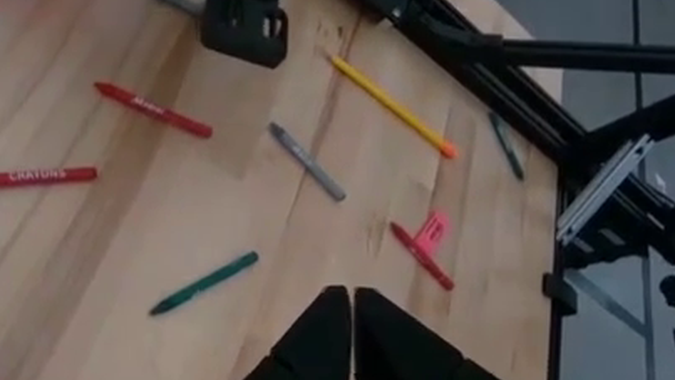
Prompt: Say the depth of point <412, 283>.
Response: 49.0 cm

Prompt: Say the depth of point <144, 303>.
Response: 33.9 cm

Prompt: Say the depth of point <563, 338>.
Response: 60.3 cm

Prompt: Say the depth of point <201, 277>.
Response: 36.9 cm

